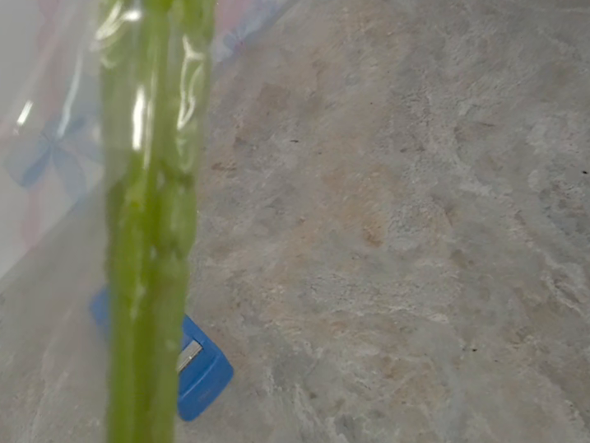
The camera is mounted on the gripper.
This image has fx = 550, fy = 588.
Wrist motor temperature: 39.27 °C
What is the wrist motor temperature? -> The wrist motor temperature is 39.27 °C.
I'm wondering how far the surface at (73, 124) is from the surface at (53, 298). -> 0.192 m.
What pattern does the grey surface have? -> Mottled, stone-like
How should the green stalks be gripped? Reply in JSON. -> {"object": "green stalks in clear plastic", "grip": "gentle, around the bundle", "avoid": "crushing the stalks or tearing the plastic"}
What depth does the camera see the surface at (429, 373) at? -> 0.406 m.
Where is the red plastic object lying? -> It's blue, not red; behind the green stalks.
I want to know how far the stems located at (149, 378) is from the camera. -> 0.067 m.
